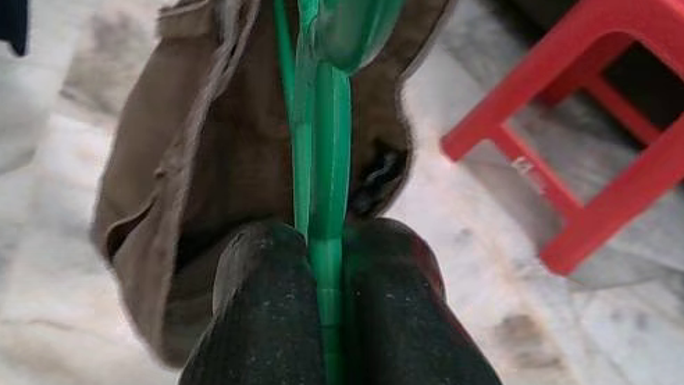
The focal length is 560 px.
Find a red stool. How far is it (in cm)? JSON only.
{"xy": [641, 3], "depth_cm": 76.8}
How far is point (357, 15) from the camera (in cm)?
6.2
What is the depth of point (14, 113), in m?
0.908
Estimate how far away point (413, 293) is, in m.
0.067
